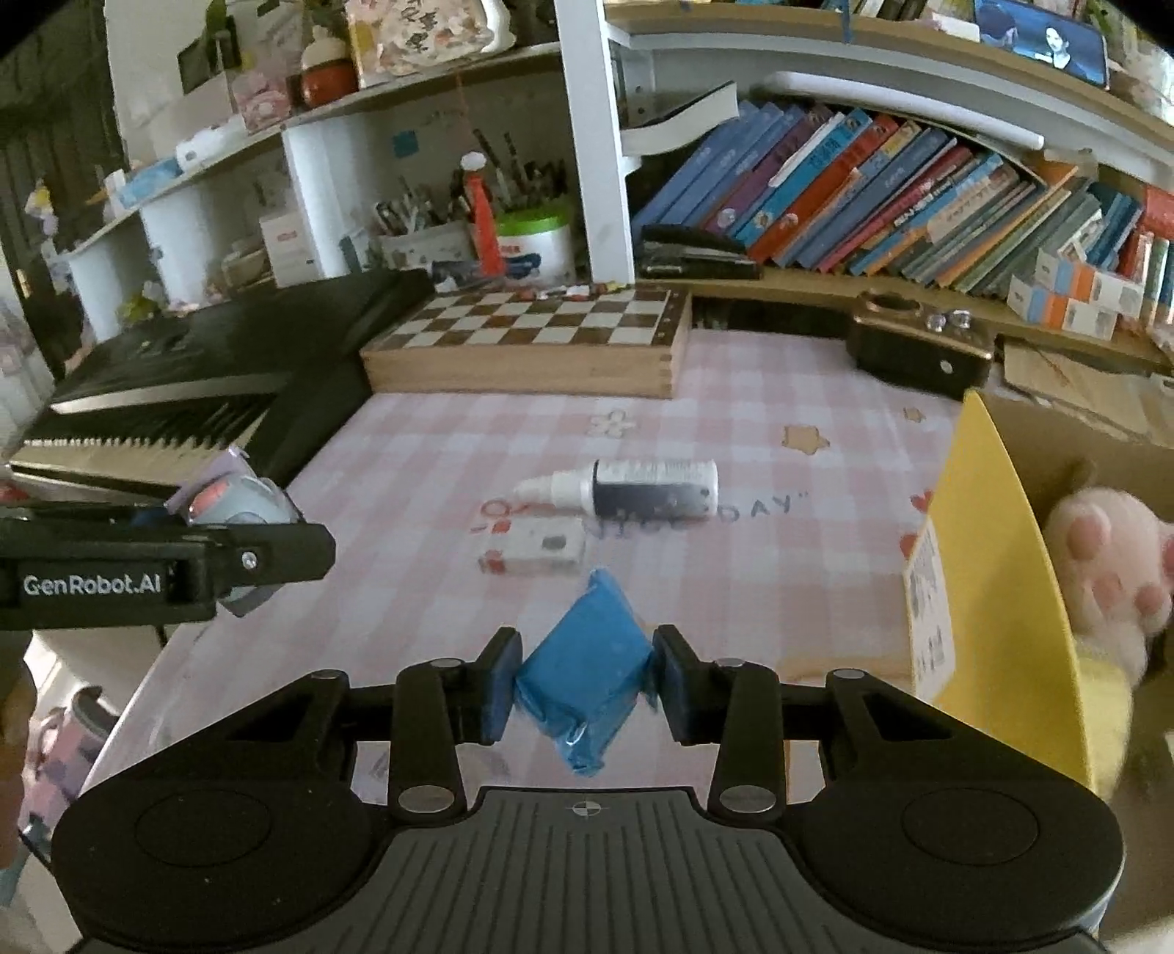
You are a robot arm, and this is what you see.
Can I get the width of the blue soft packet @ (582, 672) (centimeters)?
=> 3 cm
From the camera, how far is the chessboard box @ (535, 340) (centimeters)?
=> 42 cm
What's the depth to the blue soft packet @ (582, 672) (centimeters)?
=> 12 cm
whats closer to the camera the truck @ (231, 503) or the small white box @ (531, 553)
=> the truck
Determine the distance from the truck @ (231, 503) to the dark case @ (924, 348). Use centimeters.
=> 47 cm
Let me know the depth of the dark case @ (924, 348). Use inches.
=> 15 in
